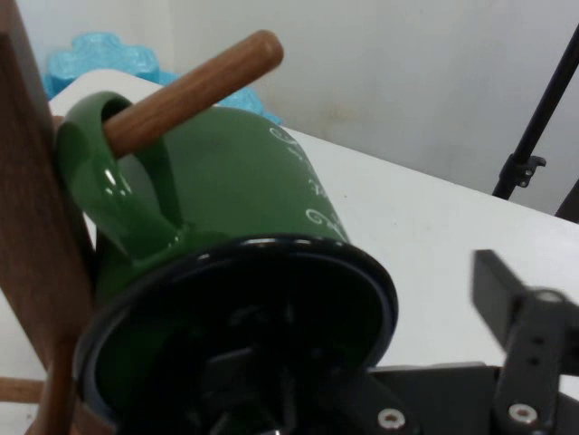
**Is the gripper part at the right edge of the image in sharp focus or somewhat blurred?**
Somewhat blurred

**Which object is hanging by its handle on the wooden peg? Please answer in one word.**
Mug

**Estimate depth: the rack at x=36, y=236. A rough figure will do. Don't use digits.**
Fourteen centimetres

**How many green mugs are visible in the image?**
There is one green mug.

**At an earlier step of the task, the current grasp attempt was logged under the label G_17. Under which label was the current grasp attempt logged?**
Label G_17

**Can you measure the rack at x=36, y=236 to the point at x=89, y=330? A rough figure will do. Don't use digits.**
Three centimetres

